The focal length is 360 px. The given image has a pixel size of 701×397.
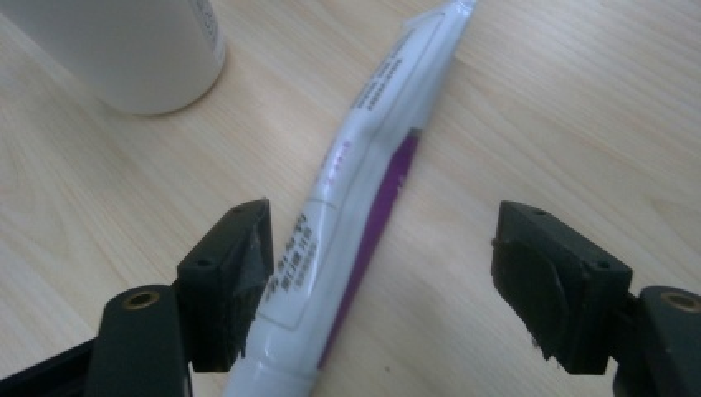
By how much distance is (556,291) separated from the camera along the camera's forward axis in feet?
0.239

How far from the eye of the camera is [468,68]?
0.597ft

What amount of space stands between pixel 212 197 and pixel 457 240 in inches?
4.36

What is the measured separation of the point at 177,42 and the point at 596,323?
17.0 cm

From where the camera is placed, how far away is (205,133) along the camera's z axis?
175mm

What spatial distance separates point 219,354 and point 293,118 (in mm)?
128

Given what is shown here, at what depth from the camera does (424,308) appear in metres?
0.146

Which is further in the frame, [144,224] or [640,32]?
[640,32]

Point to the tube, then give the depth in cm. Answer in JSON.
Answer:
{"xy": [348, 217], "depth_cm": 13.1}

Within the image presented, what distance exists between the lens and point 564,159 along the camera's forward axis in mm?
164

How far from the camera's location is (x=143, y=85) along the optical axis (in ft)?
0.509

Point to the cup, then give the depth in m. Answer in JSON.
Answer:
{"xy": [133, 50], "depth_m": 0.138}

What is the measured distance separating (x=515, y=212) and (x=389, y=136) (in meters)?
0.067

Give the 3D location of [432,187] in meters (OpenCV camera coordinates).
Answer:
(0.037, -0.005, 0.161)

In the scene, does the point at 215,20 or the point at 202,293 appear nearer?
the point at 202,293

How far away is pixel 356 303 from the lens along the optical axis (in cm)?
14.7

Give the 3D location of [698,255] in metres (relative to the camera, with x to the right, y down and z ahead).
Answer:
(0.146, 0.023, 0.149)

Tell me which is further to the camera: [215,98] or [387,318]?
[215,98]

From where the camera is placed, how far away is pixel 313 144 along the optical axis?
171 mm
